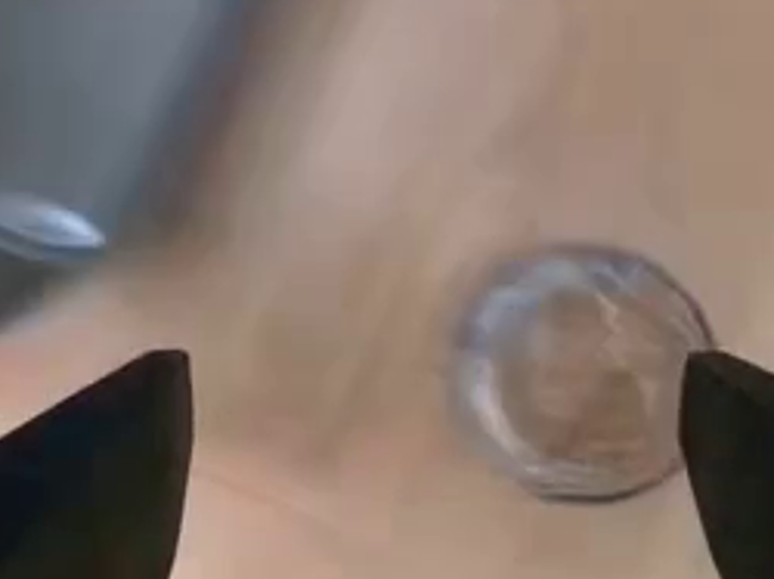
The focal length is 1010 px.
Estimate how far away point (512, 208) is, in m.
0.20
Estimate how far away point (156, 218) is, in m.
0.20
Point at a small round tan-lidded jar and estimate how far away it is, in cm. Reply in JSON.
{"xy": [580, 376], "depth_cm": 20.1}
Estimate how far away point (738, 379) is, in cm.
9.7
